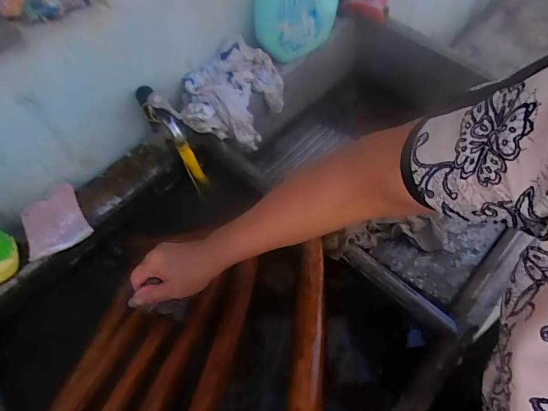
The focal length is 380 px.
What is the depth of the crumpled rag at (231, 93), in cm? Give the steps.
Opposite edges: (258, 47), (203, 133)
Actual size ~ 18.9 cm
Size in pixels = sqrt((258 - 203)**2 + (133 - 47)**2) = 102 px
Depth = focal length * actual size / size in pixels = 380 * 18.9 / 102 = 70.4 cm
